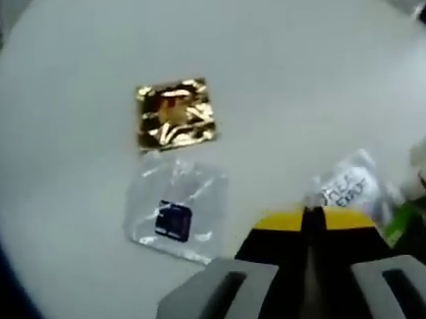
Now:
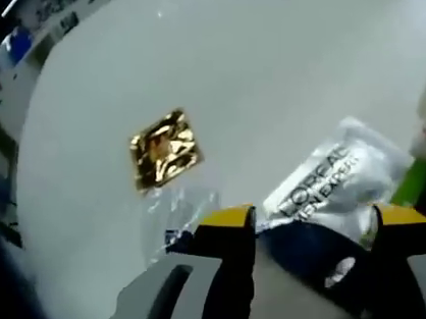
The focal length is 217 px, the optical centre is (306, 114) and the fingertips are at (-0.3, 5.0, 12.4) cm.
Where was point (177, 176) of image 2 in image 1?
[186, 147]
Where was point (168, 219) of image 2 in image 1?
[166, 189]
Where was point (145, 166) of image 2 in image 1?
[150, 123]
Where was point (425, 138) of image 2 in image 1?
[417, 181]
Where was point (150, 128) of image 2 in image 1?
[164, 86]
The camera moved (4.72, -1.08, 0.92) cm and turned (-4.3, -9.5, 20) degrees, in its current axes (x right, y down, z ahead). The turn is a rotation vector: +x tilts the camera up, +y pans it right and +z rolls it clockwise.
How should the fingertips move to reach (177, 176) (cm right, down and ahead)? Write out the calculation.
Same point in image 1: (186, 147)
Lens distortion: too large to triangulate
Estimated depth ≈ 13.6 cm
Right of the camera ≈ -9.6 cm
Down from the camera ≈ 4.7 cm
Offset = (right, down, depth) - fingertips = (-9.6, 4.7, 13.6) - (-0.3, 5.0, 12.4) = (-9.3, -0.3, 1.2) cm
Between the fingers? no
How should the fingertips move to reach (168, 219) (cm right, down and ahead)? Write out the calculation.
Same point in image 1: (166, 189)
Lens distortion: too large to triangulate
Estimated depth ≈ 11.5 cm
Right of the camera ≈ -9.6 cm
Down from the camera ≈ 7.3 cm
Offset = (right, down, depth) - fingertips = (-9.6, 7.3, 11.5) - (-0.3, 5.0, 12.4) = (-9.3, 2.3, -0.9) cm
Between the fingers? no
